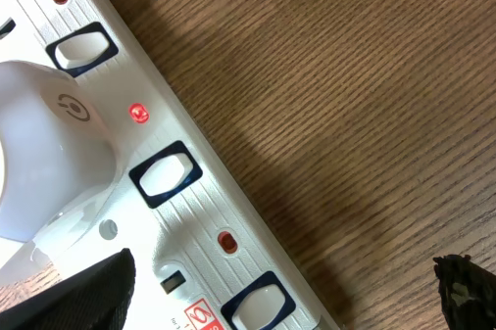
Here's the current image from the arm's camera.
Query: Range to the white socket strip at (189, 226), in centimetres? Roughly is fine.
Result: about 11 centimetres
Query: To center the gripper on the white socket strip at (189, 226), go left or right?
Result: left
